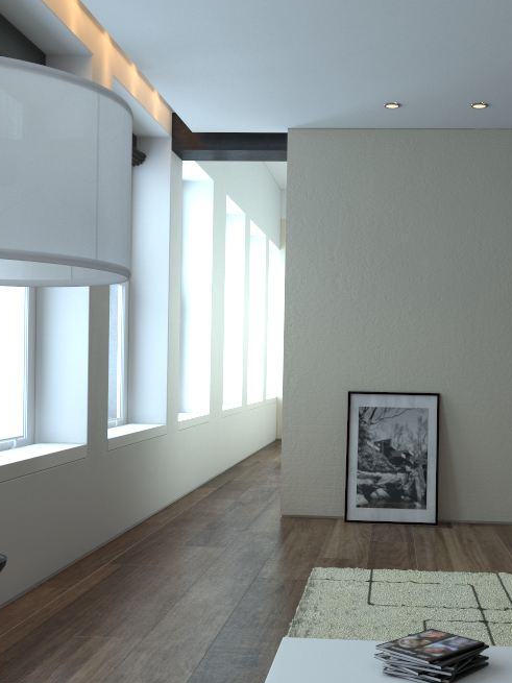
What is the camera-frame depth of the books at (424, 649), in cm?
305.2
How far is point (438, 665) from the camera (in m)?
3.032
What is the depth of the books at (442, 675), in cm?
303.8
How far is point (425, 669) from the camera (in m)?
3.048
